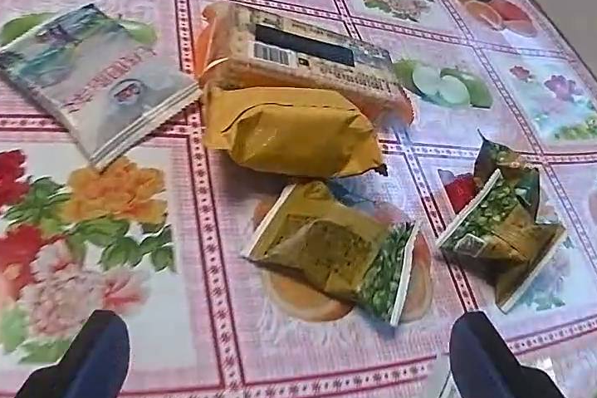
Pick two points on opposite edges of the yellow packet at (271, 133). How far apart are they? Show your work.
Physical span ≈ 7.3 cm
Opposite edges: (204, 133), (375, 133)
Span in the image = 375 − 204 = 171 px
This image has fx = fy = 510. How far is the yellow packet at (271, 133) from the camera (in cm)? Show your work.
Distance from the camera = focal length × physical span ÷ span in the image = 510 × 7.3 ÷ 171 = 21.8 cm
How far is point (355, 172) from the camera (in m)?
0.222
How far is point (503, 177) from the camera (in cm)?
24.4
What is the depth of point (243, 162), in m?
0.207
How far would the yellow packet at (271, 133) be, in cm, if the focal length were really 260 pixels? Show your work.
Distance from the camera = focal length × physical span ÷ span in the image = 260 × 7.3 ÷ 171 = 11.1 cm
